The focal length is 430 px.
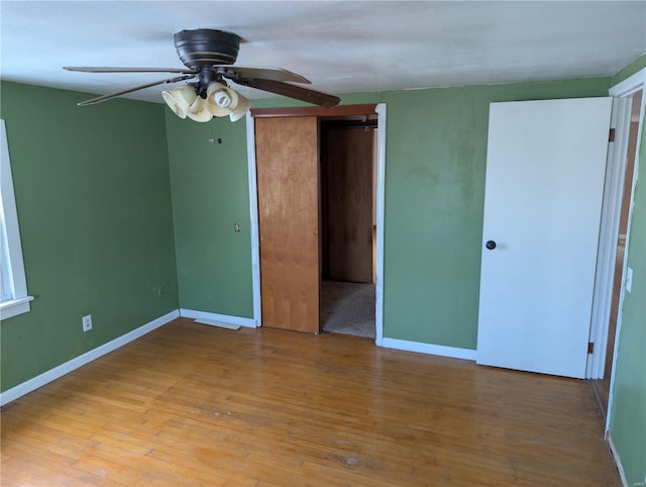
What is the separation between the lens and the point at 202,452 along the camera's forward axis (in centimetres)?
237

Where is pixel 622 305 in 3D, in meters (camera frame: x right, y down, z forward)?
(1.62, 0.34, 2.31)

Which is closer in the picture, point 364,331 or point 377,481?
point 377,481

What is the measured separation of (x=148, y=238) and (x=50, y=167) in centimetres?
110

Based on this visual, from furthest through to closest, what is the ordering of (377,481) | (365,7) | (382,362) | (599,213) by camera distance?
(382,362) > (599,213) > (377,481) > (365,7)

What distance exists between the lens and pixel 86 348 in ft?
11.2

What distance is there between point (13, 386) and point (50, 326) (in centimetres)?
44

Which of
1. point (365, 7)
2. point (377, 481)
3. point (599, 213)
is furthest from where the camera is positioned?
point (599, 213)

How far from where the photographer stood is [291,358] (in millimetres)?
3500

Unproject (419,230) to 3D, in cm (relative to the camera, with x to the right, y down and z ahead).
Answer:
(77, -10, 342)

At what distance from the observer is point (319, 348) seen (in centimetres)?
368

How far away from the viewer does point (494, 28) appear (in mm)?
1732

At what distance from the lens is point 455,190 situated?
128 inches

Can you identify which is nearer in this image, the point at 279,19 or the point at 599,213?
the point at 279,19

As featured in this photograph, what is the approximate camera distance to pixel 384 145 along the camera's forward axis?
11.1ft

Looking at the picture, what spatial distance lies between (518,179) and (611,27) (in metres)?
1.32

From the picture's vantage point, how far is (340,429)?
2.56 metres

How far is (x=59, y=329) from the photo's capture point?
10.4 feet

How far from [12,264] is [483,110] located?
3401 mm

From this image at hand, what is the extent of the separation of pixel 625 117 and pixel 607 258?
0.92 meters

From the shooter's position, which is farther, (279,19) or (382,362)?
(382,362)

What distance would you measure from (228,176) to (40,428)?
2362 mm

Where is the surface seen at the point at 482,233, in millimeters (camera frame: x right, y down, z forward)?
(1186, -71, 3178)
